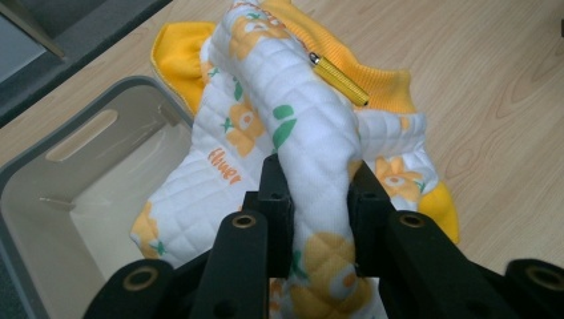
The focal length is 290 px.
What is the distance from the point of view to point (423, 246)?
6.2cm

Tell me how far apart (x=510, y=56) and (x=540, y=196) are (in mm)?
175

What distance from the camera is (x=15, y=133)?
397 mm

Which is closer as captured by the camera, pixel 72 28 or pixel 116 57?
pixel 116 57

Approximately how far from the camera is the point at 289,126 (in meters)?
0.088

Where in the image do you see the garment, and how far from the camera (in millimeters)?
(313, 133), 84 millimeters

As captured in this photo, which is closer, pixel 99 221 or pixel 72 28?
pixel 99 221

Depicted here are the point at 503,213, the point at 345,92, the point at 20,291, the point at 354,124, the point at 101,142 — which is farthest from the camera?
the point at 101,142

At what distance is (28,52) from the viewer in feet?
3.734

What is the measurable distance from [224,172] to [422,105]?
0.962ft

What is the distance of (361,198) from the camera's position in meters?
0.077

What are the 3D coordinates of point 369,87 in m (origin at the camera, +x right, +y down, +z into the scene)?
(0.048, -0.041, 0.161)

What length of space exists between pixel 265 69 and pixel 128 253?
1.004 ft

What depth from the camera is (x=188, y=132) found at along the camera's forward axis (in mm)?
361

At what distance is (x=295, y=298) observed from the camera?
0.081 m

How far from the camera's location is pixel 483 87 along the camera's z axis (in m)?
0.341

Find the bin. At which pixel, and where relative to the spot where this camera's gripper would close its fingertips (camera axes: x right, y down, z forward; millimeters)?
(80, 173), offset (-243, 8, 218)

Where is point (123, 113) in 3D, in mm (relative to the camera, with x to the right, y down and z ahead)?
(-176, -51, 317)

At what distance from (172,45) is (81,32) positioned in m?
1.474
